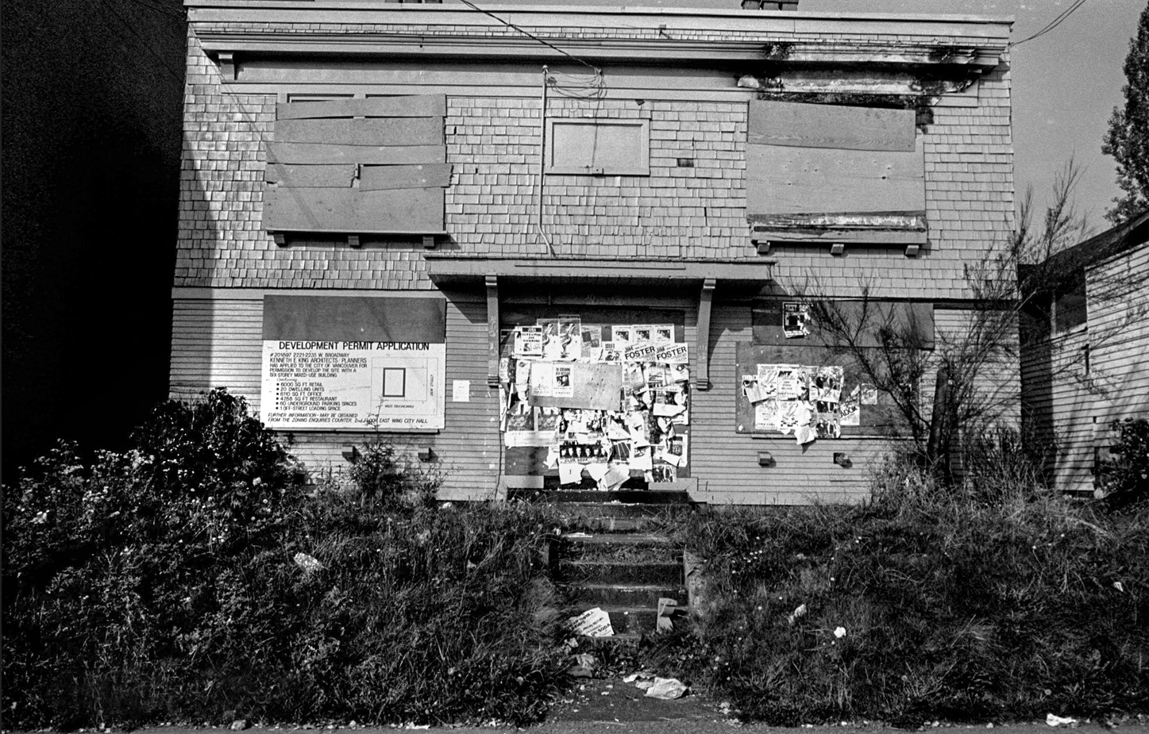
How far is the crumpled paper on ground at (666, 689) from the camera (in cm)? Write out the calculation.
Endpoints: (647, 688), (687, 691)
Actual size: about 30.2 cm
Apparent size = sqrt((687 - 647)^2 + (691 - 688)^2) = 40 px
Focal length: about 890 px
Distance = focal length * actual size / apparent size = 890 * 30.2 / 40 = 672.0 cm
